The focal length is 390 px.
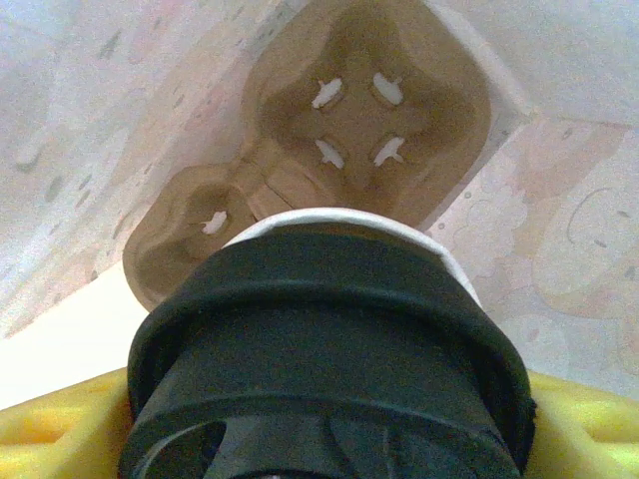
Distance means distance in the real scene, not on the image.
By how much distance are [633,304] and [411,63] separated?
215mm

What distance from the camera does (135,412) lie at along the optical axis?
81mm

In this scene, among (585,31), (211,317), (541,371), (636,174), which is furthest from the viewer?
(541,371)

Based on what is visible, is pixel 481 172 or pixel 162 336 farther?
pixel 481 172

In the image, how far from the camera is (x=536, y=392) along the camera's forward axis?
0.247 ft

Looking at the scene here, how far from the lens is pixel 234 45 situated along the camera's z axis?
0.219 metres

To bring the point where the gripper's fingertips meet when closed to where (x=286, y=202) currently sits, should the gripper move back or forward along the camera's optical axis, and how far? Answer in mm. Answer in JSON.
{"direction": "forward", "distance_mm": 128}

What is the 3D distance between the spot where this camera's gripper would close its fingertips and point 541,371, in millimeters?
250

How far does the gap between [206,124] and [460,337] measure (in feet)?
0.679

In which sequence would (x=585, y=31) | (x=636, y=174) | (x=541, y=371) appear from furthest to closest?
(x=541, y=371)
(x=636, y=174)
(x=585, y=31)

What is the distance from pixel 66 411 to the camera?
7.0 cm

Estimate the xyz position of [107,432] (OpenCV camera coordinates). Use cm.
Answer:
(-3.9, 3.6, 7.3)

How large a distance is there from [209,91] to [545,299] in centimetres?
25.2

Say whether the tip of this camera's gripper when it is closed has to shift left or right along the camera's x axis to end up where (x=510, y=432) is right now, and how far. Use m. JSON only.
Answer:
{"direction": "right", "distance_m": 0.037}

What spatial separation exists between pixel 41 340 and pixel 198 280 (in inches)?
11.35

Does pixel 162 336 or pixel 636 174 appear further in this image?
pixel 636 174

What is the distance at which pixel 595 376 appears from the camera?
27.5 centimetres

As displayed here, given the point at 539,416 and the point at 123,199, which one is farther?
the point at 123,199

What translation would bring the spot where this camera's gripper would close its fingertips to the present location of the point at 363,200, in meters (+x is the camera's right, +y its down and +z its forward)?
(0.028, -0.059, 0.141)

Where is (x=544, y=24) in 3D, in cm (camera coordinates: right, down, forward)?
(12.4, -11.6, 20.9)

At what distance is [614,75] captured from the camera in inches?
8.46

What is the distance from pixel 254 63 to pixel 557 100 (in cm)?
17.4

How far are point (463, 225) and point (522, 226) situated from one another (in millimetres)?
37

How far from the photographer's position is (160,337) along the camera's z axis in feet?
0.238

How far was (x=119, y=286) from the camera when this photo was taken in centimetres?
27.0

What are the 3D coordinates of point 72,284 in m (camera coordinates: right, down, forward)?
(-0.169, 0.031, 0.271)

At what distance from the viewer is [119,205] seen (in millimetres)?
251
